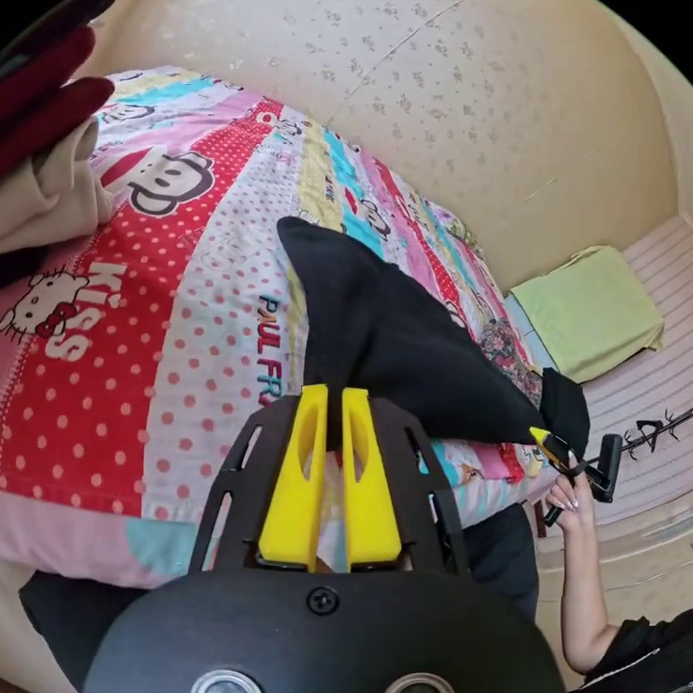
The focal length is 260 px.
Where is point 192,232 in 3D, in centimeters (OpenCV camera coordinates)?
(-16.5, -13.3, 25.4)

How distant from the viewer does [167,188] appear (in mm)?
267

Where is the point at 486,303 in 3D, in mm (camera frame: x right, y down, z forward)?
(588, -197, 1047)

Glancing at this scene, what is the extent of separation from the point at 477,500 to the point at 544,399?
619 mm

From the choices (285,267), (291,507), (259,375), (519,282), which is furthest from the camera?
(519,282)

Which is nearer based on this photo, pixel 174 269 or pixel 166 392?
pixel 166 392

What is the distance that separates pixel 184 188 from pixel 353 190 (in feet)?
1.728

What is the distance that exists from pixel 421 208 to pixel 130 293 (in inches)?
55.87

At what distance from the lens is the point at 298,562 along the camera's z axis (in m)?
0.051

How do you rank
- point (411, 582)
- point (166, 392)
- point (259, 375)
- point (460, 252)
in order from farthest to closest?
1. point (460, 252)
2. point (259, 375)
3. point (166, 392)
4. point (411, 582)

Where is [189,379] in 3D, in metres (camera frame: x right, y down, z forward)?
(-0.110, 0.020, 0.167)

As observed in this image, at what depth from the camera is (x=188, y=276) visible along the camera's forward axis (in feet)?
0.714

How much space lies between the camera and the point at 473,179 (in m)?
1.380

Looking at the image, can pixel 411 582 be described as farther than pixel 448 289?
No

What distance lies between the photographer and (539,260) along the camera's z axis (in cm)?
185.4

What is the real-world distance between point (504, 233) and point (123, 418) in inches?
86.47

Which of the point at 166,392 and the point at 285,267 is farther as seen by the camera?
the point at 285,267

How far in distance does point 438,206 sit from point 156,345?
1.679 metres

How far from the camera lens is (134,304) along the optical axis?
173 mm

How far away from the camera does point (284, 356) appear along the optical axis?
9.25 inches

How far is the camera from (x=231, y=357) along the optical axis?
0.650ft

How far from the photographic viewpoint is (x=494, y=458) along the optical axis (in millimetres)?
389

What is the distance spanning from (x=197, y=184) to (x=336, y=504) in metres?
0.430
